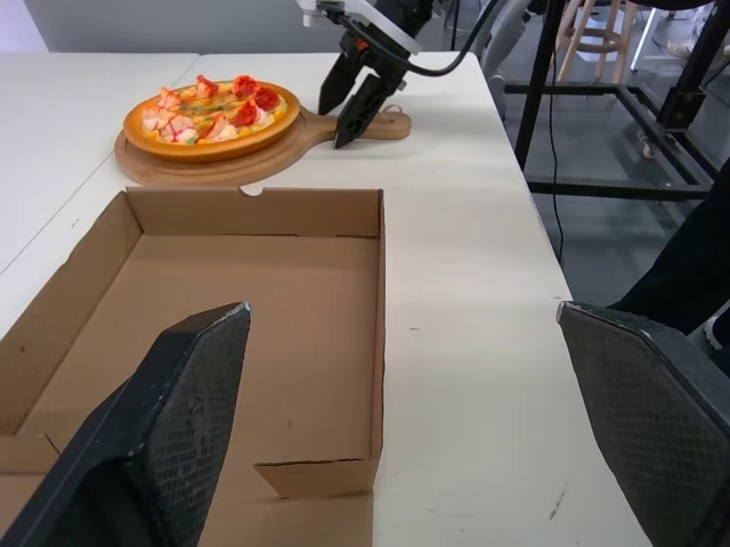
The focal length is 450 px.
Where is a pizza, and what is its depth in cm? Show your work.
Position in the image: (207, 113)
Edges: (144, 109), (286, 109)
Apparent size = 286 - 144 = 142 px
Physical size ~ 15.1 cm
Distance = focal length * physical size / apparent size = 450 * 15.1 / 142 = 47.9 cm
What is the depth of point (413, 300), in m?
0.308
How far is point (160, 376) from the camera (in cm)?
6.5
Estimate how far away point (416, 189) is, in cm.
40.5
